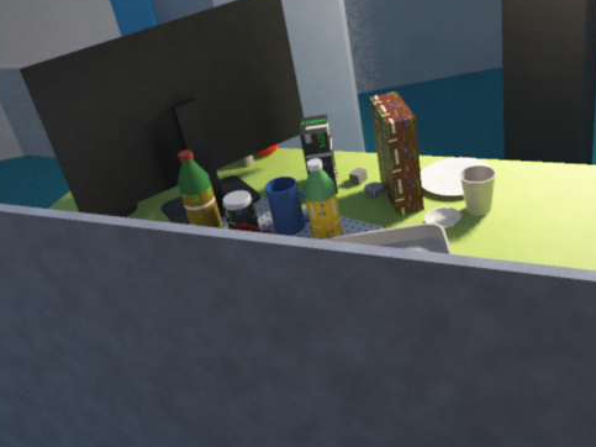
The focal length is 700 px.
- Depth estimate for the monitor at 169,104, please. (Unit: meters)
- 1.62 m
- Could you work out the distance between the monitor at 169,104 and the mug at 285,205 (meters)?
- 0.36 m
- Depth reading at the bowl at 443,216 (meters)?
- 1.54 m
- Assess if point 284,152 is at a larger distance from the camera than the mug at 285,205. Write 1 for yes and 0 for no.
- 1
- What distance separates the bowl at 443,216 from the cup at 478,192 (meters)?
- 0.10 m
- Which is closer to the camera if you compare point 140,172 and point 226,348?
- Point 226,348
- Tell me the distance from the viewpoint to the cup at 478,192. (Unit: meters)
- 1.48 m
